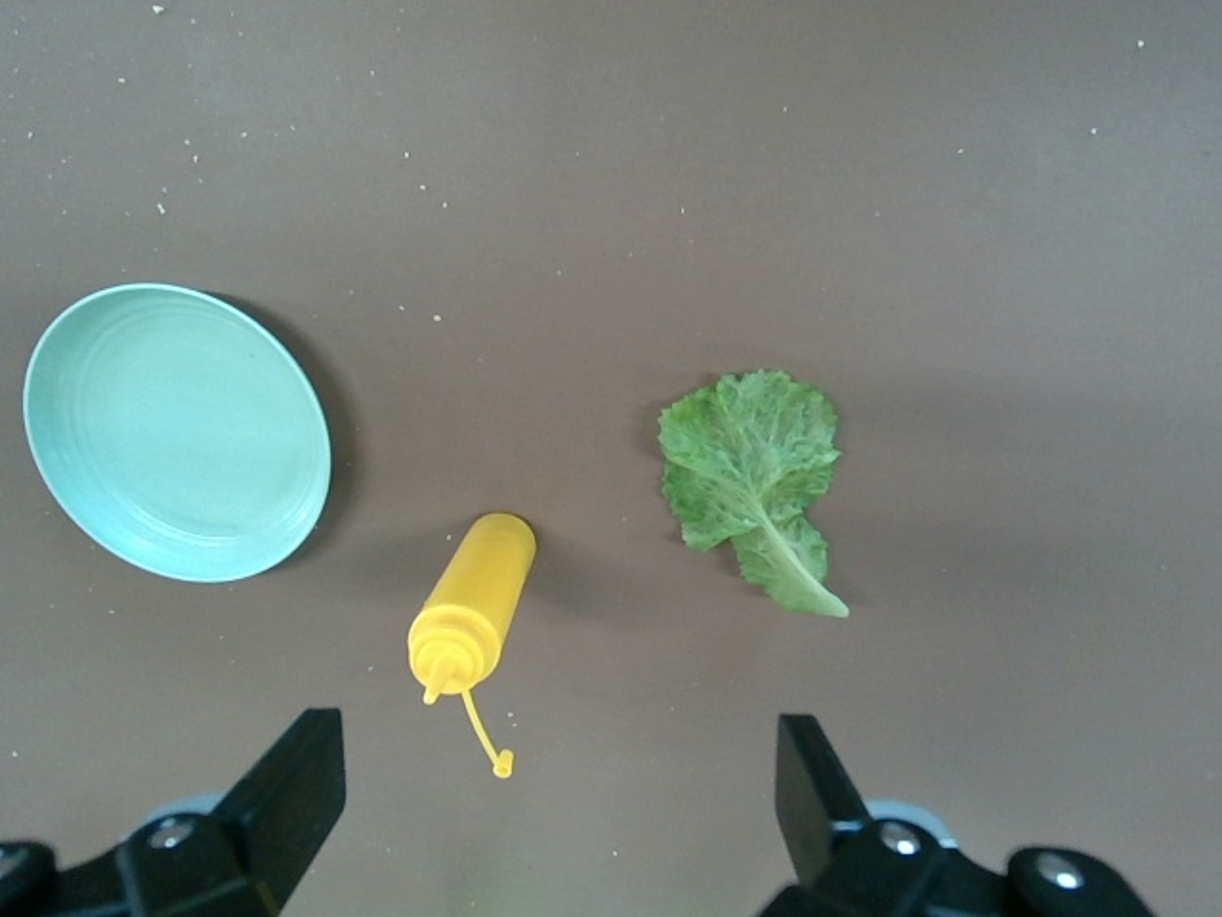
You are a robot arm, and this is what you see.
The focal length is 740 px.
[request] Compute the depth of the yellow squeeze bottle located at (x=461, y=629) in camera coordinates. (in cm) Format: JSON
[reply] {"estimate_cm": 36.5}
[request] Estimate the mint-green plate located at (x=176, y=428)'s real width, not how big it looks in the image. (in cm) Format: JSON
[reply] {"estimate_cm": 19.8}
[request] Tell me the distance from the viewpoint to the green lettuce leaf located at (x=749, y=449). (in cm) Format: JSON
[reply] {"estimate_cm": 45.8}
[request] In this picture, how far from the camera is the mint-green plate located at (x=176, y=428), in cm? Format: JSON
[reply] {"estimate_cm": 48.9}
